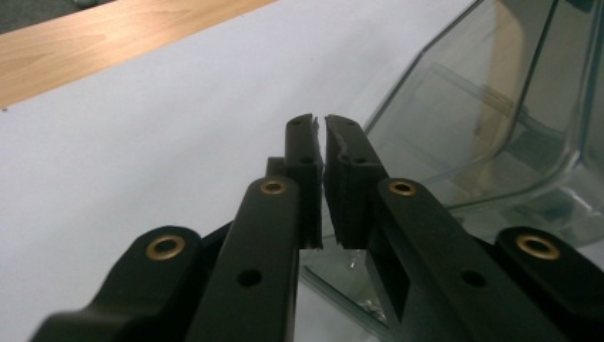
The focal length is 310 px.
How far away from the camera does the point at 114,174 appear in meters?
0.20

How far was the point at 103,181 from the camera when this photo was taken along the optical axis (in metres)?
0.20

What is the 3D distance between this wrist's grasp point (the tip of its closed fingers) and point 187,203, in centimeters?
12.6

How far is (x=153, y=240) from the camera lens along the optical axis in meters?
0.07

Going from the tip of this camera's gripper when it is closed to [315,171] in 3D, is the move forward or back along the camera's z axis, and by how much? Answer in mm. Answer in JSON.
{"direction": "back", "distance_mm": 19}

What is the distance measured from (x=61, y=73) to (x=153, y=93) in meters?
0.09

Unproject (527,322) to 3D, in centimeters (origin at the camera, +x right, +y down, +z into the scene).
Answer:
(3.3, 2.2, 4.5)

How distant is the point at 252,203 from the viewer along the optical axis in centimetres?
7.5

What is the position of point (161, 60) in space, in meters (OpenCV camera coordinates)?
(-0.116, -0.091, 0.253)

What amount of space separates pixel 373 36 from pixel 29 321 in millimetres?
339

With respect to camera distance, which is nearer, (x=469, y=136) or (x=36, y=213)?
(x=36, y=213)

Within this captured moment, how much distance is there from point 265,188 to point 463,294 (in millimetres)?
50

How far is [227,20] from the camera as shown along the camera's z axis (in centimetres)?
31.8

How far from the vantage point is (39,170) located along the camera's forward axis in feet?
0.64

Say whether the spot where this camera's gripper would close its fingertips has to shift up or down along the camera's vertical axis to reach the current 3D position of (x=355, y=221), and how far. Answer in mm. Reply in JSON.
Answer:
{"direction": "down", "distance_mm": 20}

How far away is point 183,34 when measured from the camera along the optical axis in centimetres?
30.0

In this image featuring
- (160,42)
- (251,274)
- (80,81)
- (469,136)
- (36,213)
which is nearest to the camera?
(251,274)

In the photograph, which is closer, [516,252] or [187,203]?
[516,252]

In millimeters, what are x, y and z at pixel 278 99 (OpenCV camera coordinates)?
(-19, -59, 255)

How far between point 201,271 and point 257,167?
0.527ft

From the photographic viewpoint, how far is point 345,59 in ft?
0.95

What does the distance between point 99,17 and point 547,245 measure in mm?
369

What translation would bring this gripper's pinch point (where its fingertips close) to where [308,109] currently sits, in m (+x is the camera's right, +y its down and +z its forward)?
(0.001, -0.047, 0.148)

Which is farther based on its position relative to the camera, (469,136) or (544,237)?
(469,136)

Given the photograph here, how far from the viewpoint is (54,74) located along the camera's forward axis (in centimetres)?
25.6

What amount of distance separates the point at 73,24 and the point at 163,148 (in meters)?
0.17

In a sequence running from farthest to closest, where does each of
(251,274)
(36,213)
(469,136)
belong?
1. (469,136)
2. (36,213)
3. (251,274)
